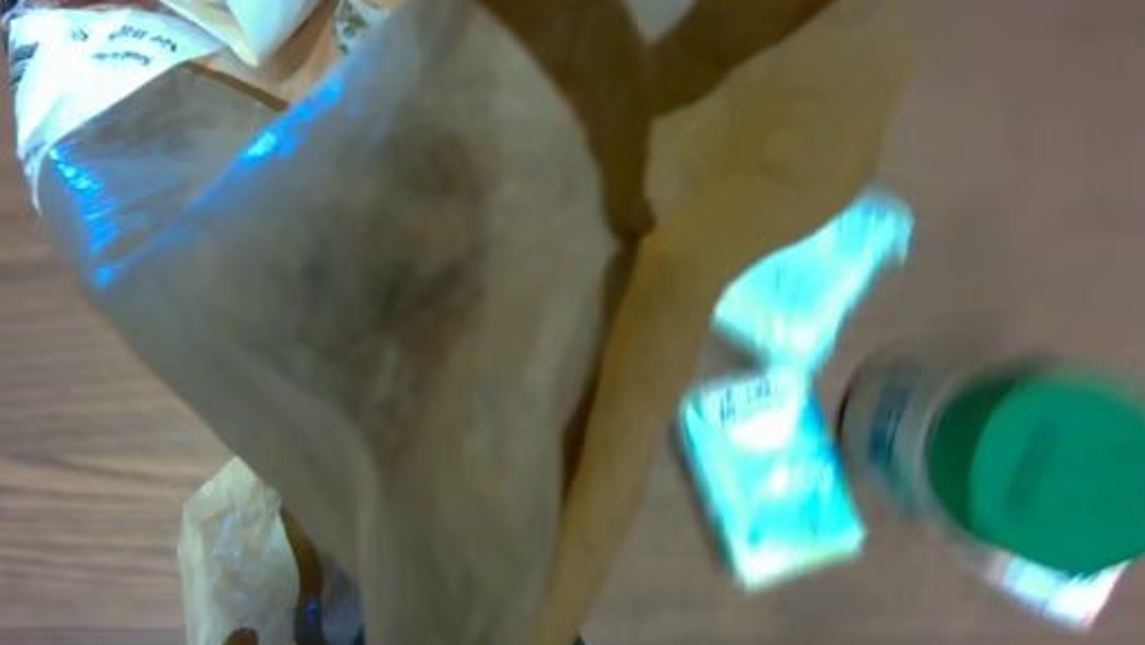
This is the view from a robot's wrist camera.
Q: how wide would u say the blue-green packet at column 765, row 466 is
No need to be exact. Use a full sentence.
A: The blue-green packet at column 765, row 466 measures 5 centimetres across.
Q: What's the real length of the blue-green packet at column 765, row 466, longest dimension? No need to be exact. Use a full sentence.
A: The object referred to as the blue-green packet at column 765, row 466 is roughly 8 centimetres long.
